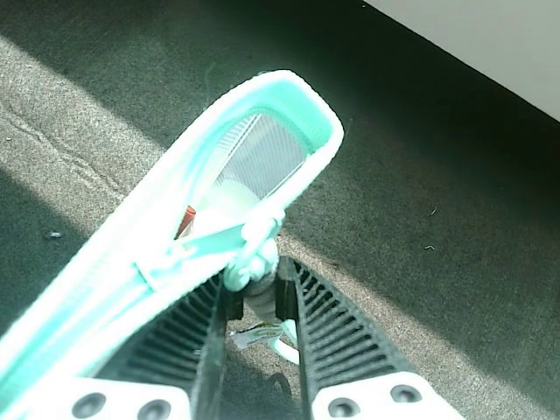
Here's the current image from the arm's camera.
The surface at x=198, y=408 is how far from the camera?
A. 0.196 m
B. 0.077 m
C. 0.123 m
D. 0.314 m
B. 0.077 m
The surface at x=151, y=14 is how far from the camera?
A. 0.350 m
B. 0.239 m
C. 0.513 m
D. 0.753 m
A. 0.350 m
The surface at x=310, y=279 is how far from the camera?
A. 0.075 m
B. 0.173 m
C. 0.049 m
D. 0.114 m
D. 0.114 m
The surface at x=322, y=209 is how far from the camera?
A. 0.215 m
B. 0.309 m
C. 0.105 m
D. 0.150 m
B. 0.309 m
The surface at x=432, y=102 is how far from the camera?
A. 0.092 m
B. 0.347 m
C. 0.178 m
B. 0.347 m
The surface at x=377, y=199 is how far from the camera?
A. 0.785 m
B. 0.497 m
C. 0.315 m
C. 0.315 m
